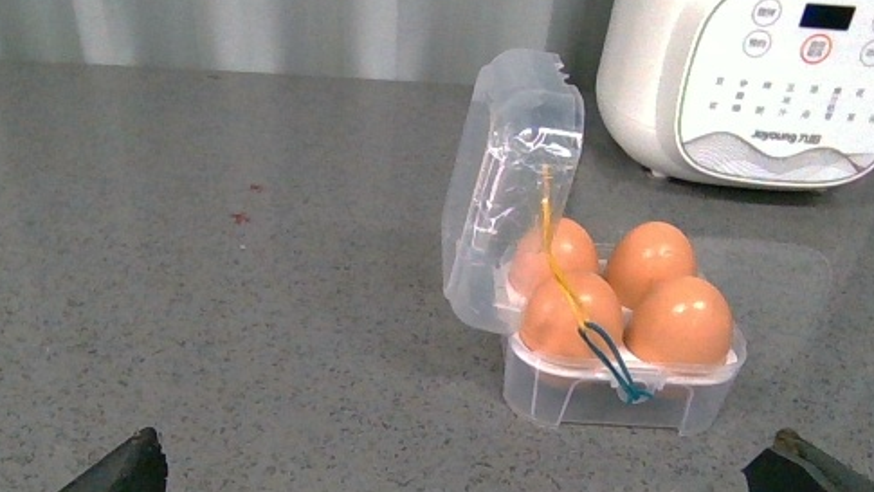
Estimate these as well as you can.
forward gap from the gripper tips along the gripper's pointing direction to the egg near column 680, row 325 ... 17.0 cm
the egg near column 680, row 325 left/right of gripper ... right
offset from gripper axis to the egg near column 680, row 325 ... right: 10.8 cm, then down: 8.3 cm
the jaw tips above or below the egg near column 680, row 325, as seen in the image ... below
